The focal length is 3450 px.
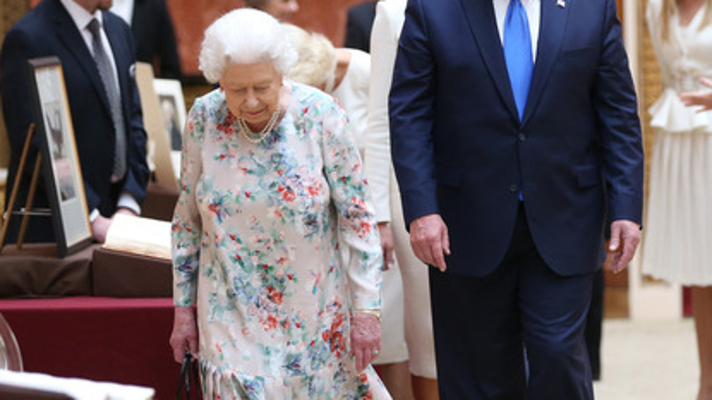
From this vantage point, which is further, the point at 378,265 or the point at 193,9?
the point at 193,9

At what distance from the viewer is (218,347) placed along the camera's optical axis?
336 inches

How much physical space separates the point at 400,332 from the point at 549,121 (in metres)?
2.01

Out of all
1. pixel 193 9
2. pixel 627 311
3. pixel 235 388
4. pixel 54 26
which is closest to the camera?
pixel 235 388

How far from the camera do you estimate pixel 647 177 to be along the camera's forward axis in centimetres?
1928

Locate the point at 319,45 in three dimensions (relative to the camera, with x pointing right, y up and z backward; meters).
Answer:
(-0.11, 0.49, -10.95)

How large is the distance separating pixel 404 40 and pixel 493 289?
27.9 inches

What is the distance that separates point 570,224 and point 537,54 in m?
0.45

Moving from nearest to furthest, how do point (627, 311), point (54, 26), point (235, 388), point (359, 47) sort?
point (235, 388) < point (54, 26) < point (359, 47) < point (627, 311)

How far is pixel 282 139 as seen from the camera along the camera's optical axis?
8.61 metres

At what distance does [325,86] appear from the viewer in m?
11.0

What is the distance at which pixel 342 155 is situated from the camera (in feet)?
28.7

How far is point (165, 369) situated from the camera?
9676 millimetres

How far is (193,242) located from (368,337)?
1.66ft

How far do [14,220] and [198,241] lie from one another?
2122mm

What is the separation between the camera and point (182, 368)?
896 centimetres

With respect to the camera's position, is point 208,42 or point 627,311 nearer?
point 208,42

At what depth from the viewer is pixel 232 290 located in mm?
8551

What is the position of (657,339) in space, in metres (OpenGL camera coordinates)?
(1.62, -0.75, -18.55)

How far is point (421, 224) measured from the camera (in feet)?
28.9

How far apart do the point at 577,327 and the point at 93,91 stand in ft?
9.61

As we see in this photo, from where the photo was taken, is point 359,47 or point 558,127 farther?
point 359,47

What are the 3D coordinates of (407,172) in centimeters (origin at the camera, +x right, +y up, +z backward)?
(13, 7, -894)
